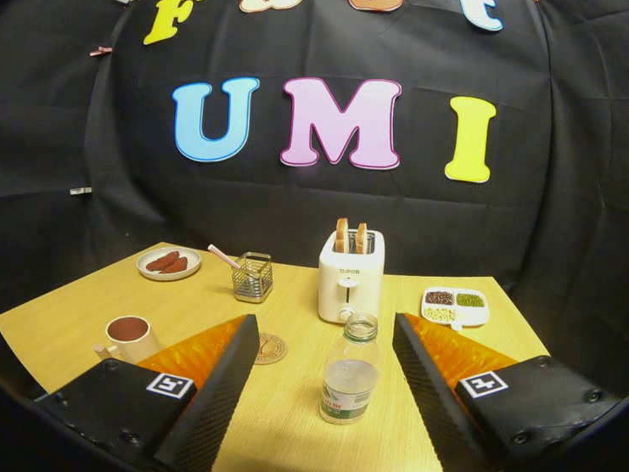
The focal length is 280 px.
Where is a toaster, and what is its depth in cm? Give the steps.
Position in the image: (351, 272)
Edge pixels: (319, 275), (382, 277)
Size in the image = √((382 − 319)² + (277 − 275)²) = 63 px
Physical size ≈ 12.0 cm
Depth = focal length × physical size / size in the image = 280 × 12.0 / 63 = 53.3 cm
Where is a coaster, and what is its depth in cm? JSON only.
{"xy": [272, 344], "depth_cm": 45.0}
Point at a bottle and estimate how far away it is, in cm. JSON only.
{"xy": [351, 378], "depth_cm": 22.7}
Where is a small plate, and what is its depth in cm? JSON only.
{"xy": [188, 252], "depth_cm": 80.6}
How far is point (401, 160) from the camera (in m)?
0.816
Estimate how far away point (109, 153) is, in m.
0.911
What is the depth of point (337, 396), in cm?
23.5
